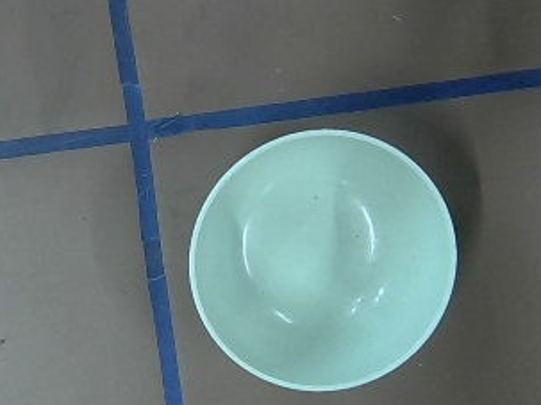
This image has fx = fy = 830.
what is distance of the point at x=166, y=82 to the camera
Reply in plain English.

Relative to the camera, the point at x=166, y=82 sits at a depth of 0.454 m.

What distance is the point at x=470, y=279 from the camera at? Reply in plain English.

The distance between the lens and the point at x=470, y=279 is 0.490 m.

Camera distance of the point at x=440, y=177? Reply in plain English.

The point at x=440, y=177 is at a depth of 0.479 m.

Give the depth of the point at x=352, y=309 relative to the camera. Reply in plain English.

Seen from the camera, the point at x=352, y=309 lies at a depth of 0.468 m.

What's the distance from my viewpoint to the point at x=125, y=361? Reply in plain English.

The camera is separated from the point at x=125, y=361 by 0.474 m.

